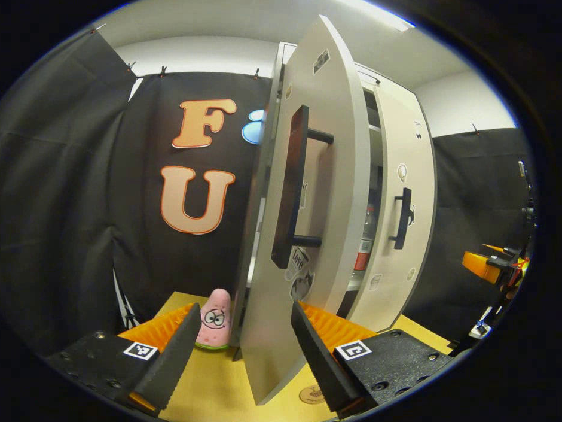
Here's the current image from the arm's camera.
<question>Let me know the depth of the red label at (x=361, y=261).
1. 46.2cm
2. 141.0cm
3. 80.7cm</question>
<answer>1. 46.2cm</answer>
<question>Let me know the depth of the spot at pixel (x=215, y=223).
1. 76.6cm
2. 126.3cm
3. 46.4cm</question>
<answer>1. 76.6cm</answer>
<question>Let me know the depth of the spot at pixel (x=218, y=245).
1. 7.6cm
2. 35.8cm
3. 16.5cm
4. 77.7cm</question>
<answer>4. 77.7cm</answer>
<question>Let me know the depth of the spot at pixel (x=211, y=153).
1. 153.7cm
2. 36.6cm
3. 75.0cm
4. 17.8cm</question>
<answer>3. 75.0cm</answer>
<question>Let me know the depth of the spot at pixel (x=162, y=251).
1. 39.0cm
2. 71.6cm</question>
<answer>2. 71.6cm</answer>
